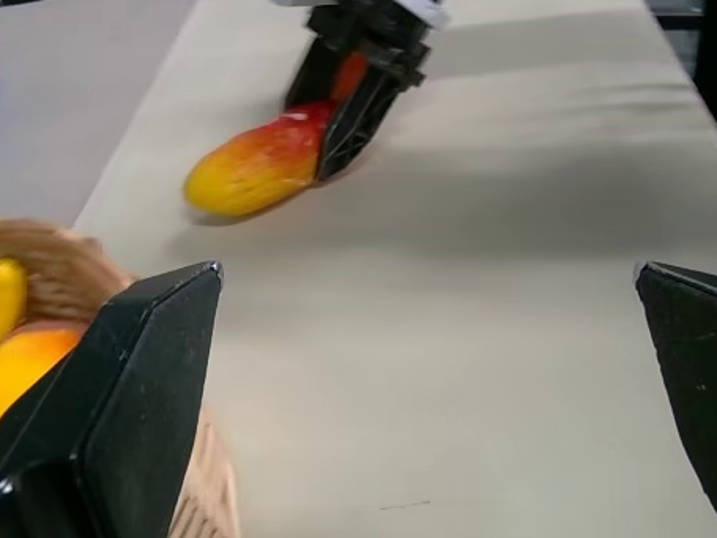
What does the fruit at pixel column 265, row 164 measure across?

4.1 cm

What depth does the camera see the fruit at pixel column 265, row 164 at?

34.5 cm

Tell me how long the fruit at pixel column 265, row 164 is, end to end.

8.3 cm

